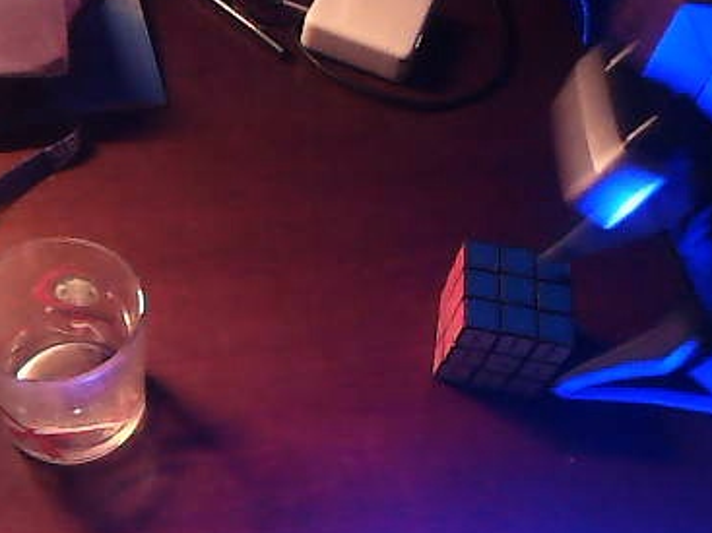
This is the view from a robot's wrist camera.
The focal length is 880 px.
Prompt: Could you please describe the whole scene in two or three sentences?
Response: A dark reddish-brown tabletop is lit by dim, warm light with a strong blue glow coming from the right. A puzzle cube sits near the gripper's fingers on the right, and a clear glass with some liquid in it stands on the left. Toward the top there are a white block-shaped item with a dark cable around it and a few other partly visible objects.

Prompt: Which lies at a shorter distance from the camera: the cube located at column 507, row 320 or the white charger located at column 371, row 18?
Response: The cube.

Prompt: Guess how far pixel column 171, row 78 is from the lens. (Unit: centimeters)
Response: 60.2 centimeters.

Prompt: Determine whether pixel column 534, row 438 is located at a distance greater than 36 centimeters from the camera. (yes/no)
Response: Yes.

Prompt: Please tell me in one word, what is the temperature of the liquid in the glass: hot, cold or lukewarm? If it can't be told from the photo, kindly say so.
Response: Unknown

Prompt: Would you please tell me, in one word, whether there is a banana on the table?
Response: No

